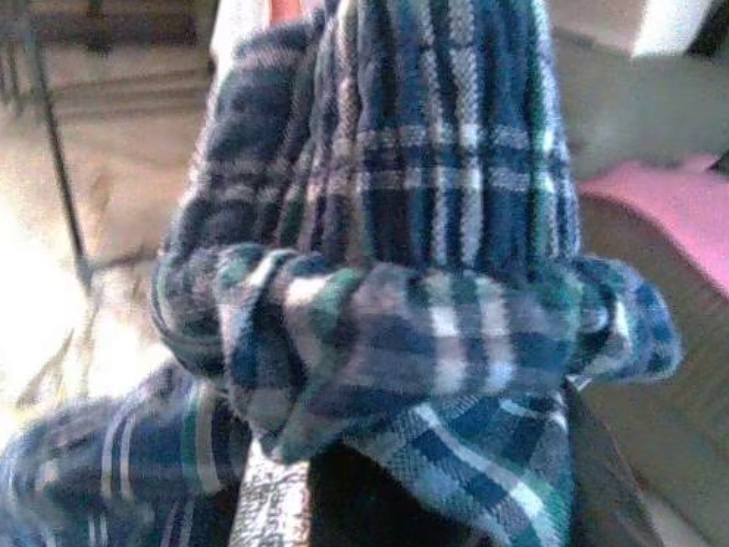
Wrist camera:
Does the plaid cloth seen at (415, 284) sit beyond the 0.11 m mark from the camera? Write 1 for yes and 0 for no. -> 0
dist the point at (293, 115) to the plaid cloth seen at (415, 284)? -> 0.037 m
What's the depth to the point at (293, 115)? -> 0.085 m
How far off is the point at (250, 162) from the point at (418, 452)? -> 0.047 m
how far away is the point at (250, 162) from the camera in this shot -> 0.084 m
